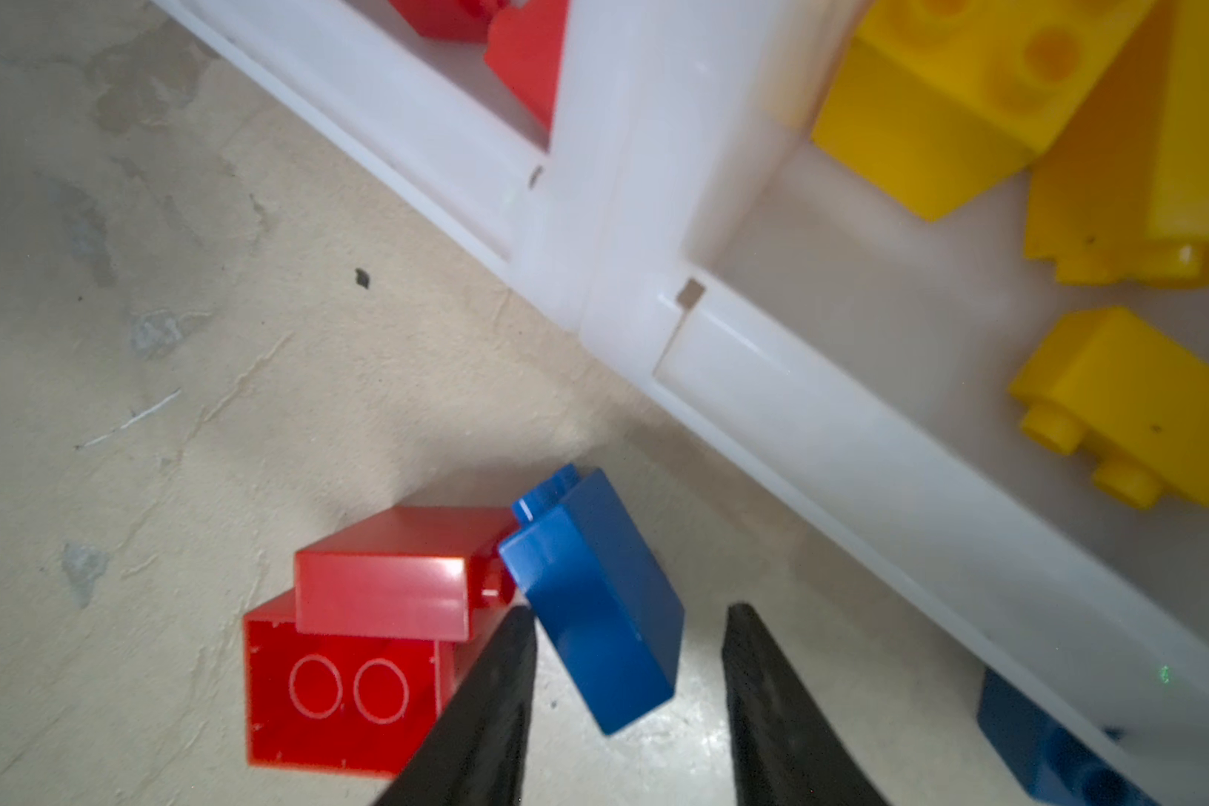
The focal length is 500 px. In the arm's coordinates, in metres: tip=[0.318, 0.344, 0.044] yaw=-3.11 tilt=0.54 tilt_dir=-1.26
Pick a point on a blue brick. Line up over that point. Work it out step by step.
Blue brick: at (600, 610)
Where the gripper would land: (627, 640)
Error right in the picture ≈ -0.005 m
Error up in the picture ≈ 0.006 m
Picture right, in the arm's axes = (cos(yaw), sin(yaw)) = (cos(-3.11), sin(-3.11)) = (-1.000, -0.032)
Picture up, in the arm's axes = (-sin(yaw), cos(yaw)) = (0.032, -1.000)
Move = error right * picture right + error up * picture up = -0.005 * (-1.000, -0.032) + 0.006 * (0.032, -1.000) = (0.005, -0.006) m
Target = tip + move = (0.318, 0.344) + (0.005, -0.006) = (0.323, 0.338) m
Distance to move = sqrt(0.005^2 + (-0.006)^2) = 0.008 m
Lined up before the move (within 0.02 m)? 0.008 < 0.02, so yes
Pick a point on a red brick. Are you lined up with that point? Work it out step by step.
Red brick: at (390, 572)
Where the gripper would land: (627, 640)
Error right in the picture ≈ -0.049 m
Error up in the picture ≈ 0.010 m
Picture right, in the arm's axes = (cos(yaw), sin(yaw)) = (cos(-3.11), sin(-3.11)) = (-1.000, -0.032)
Picture up, in the arm's axes = (-sin(yaw), cos(yaw)) = (0.032, -1.000)
Move = error right * picture right + error up * picture up = -0.049 * (-1.000, -0.032) + 0.010 * (0.032, -1.000) = (0.049, -0.008) m
Target = tip + move = (0.318, 0.344) + (0.049, -0.008) = (0.367, 0.336) m
Distance to move = sqrt(0.049^2 + (-0.008)^2) = 0.050 m
Lined up (within 0.02 m)? 0.050 >= 0.02, so no
